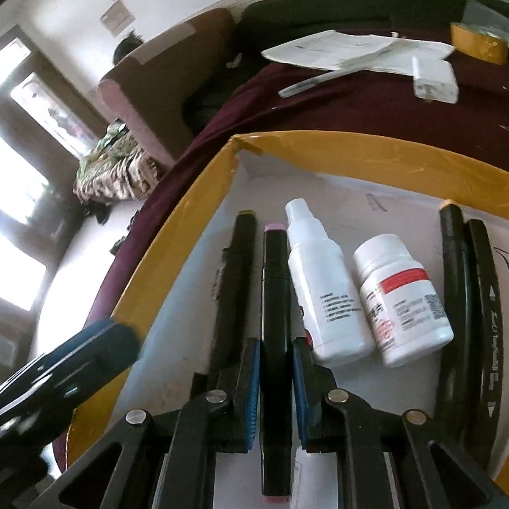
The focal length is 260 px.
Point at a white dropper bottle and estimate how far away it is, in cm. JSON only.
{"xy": [325, 291], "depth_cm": 10.9}
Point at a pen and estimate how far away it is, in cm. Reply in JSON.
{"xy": [312, 84], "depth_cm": 24.0}
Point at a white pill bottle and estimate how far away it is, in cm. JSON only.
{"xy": [401, 300], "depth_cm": 9.3}
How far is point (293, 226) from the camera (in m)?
0.134
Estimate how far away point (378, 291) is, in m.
0.099
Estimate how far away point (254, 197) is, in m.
0.180
